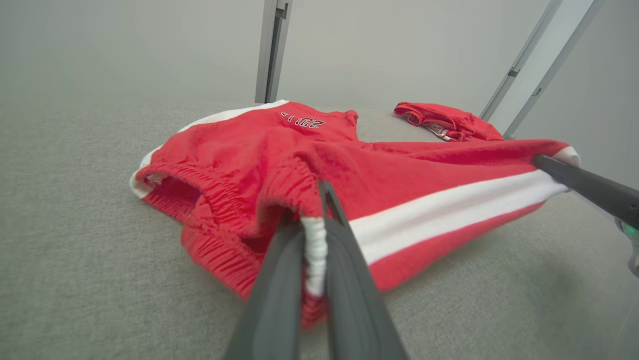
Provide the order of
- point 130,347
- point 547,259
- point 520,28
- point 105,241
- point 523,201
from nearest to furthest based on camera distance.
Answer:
1. point 130,347
2. point 105,241
3. point 523,201
4. point 547,259
5. point 520,28

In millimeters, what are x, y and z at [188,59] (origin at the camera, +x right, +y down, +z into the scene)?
(-308, -267, 560)

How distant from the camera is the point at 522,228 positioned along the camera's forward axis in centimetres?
29.0

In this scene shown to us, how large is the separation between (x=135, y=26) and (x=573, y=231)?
0.835 m

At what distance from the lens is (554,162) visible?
19.6cm

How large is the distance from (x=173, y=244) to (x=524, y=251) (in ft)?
1.106

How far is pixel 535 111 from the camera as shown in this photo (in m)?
1.043

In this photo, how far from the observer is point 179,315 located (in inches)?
5.27

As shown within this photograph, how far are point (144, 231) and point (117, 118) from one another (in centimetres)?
18.3

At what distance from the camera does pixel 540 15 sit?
2.908 feet

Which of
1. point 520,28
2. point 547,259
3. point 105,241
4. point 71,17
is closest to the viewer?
point 105,241

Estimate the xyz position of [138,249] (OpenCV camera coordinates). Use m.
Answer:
(-0.118, 0.049, 0.154)

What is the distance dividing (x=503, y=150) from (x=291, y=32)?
0.577 m

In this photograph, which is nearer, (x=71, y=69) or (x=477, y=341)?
(x=477, y=341)

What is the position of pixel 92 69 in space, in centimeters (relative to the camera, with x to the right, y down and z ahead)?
(-48.8, -22.3, 49.4)

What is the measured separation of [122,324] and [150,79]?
596 mm

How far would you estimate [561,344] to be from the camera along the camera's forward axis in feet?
0.597

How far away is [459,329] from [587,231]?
310 mm

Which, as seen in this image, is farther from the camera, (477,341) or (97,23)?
(97,23)

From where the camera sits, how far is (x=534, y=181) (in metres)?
0.191

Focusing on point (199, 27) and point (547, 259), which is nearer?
point (547, 259)

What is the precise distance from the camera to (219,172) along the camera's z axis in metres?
0.183

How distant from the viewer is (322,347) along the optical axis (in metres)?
0.141
